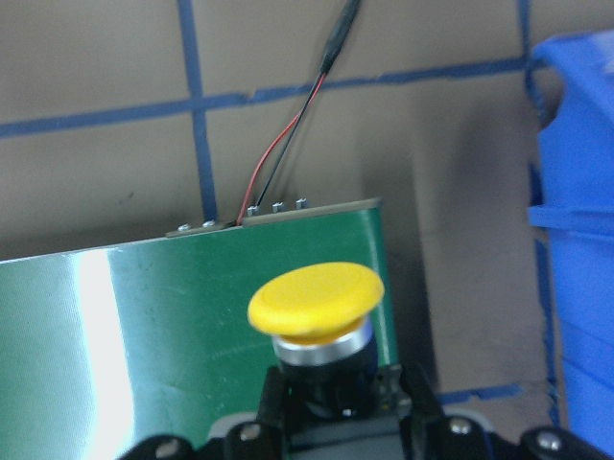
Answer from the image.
Q: Not the length, the width: how wide is the yellow cap?
A: Approx. 0.042 m
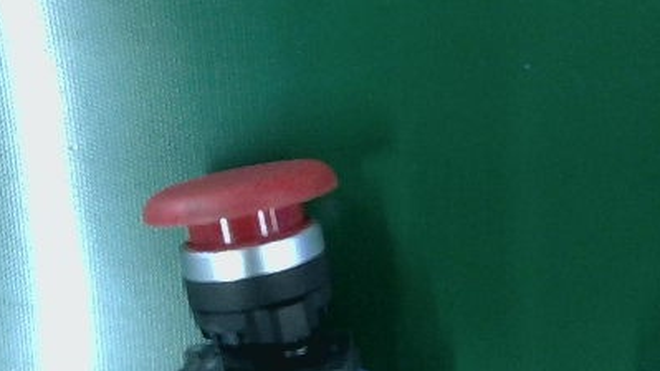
Q: Not the length, the width: how wide is the red-capped button?
A: Approx. 0.015 m
